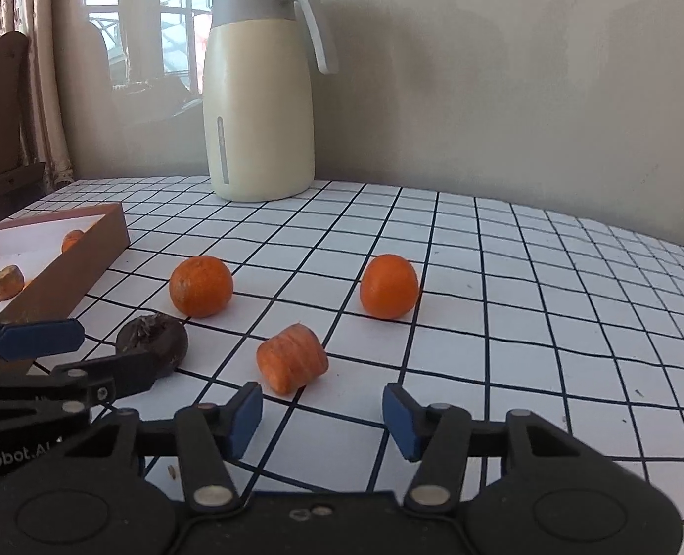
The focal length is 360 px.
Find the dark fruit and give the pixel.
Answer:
(154, 336)

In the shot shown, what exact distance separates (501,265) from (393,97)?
0.28 m

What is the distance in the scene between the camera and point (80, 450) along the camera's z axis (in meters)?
0.06

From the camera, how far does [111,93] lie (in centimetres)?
55.0

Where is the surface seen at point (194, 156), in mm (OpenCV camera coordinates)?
(-246, -210, 569)

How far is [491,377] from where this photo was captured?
7.31 inches

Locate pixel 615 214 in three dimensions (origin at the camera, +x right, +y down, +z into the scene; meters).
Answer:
(0.389, -0.096, 0.412)

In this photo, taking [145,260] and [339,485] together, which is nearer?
[339,485]

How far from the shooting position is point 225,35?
1.085ft

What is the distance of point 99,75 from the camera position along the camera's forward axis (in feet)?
1.76

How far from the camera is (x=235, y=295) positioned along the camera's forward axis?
10.01 inches

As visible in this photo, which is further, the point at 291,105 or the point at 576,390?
the point at 291,105

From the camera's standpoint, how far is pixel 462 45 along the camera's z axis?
15.06 inches

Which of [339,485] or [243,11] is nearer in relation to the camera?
[339,485]

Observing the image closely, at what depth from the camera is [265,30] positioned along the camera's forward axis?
1.079 ft

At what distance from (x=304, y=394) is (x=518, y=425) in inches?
4.70

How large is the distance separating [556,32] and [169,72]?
22.96 inches

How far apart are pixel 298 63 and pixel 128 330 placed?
337mm
